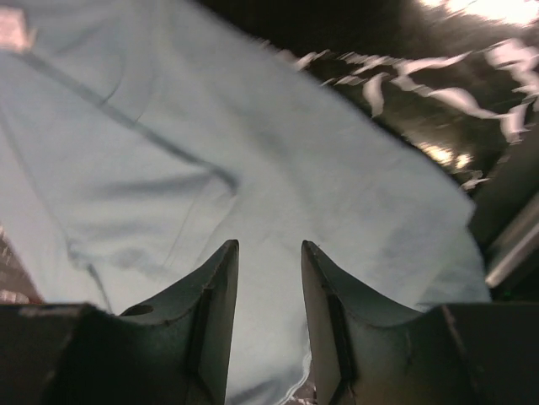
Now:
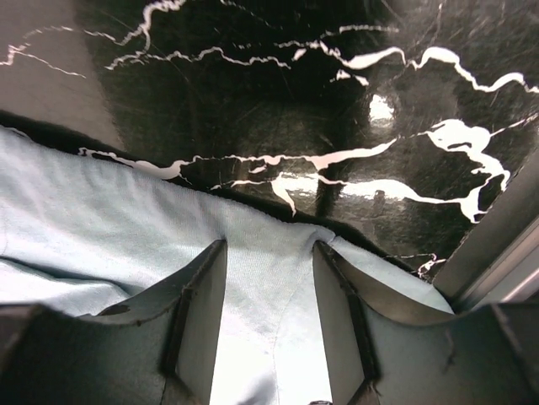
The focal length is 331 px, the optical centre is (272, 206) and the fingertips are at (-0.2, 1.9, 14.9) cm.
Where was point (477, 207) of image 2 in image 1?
[522, 125]
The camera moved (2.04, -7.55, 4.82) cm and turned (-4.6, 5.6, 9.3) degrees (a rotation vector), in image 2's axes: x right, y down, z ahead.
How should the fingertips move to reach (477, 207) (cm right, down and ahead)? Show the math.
In image 1: (522, 125)
Lens distortion: small
With the camera's turn undone = (522, 125) rotated by (4.6, -5.6, -9.3) degrees = (463, 67)
Disparity in y = 67 − 207 = -140 px
Pixels from centre = 67 − 206 = -139 px
Depth = (focal length × move down − pixels from centre × move ahead) / disparity = (331 × (-7.55) − (-139) × 4.82) / (-140) = (-2499.05 − (-669.98)) / (-140) = -1829.07 / (-140) = 13.1 cm
Right of the camera = (x − centre x) × depth / focal length = (477 − 272) × 13.1 / 331 = 8.1 cm
Down from the camera = (y − centre y) × depth / focal length = (207 − 206) × 13.1 / 331 = 0.0 cm
From the fingertips = (right, down, depth) − fingertips = (8.1, 0.0, 13.1) − (-0.2, 1.9, 14.9) = (8.3, -1.9, -1.8) cm
If I closed now, would that point be between the fingertips? no
